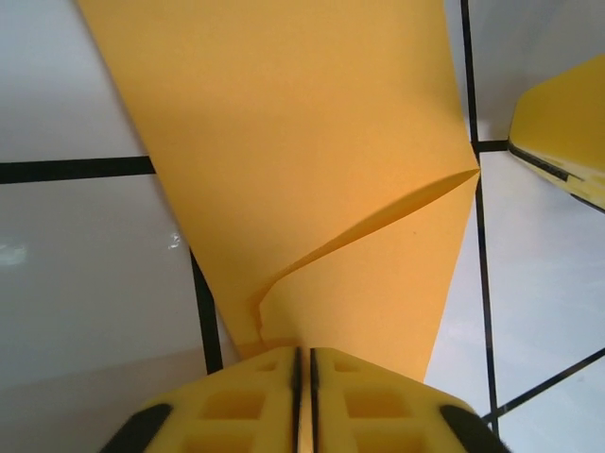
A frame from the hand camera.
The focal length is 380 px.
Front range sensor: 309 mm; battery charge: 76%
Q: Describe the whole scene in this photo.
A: A piece of orange-yellow paper with a folded or cut flap lies on a white tiled floor with dark grout lines. The yellow fingers of a gripper reach in from the bottom edge. Part of another yellow object is visible at the right.
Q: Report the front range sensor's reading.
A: The front range sensor reads 309 mm.
Q: How far is the paper @ 312,169 from the spot at pixel 174,233? (Unit: centimeters)
A: 3.9 cm.
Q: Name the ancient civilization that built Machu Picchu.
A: The Inca
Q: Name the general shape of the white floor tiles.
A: Flat, straight-edged tiles
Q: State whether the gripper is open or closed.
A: Closed, or very nearly
